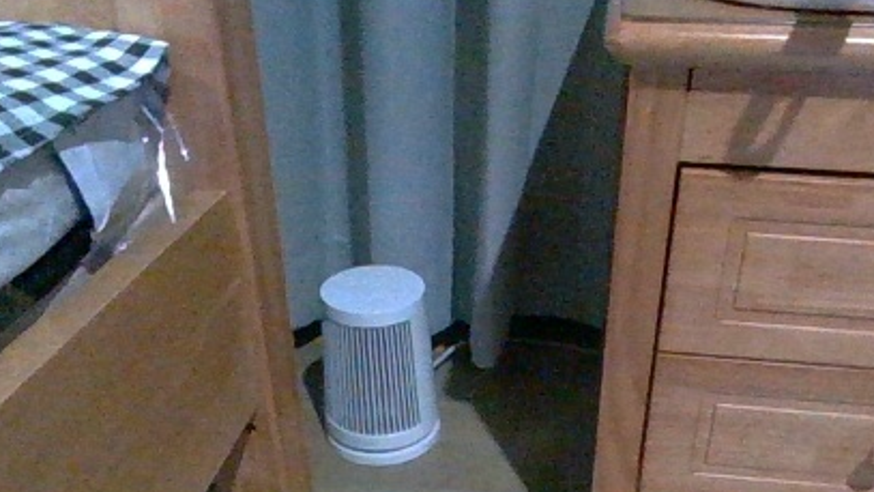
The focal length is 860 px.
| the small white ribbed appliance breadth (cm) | 11 |
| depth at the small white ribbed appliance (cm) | 95 |
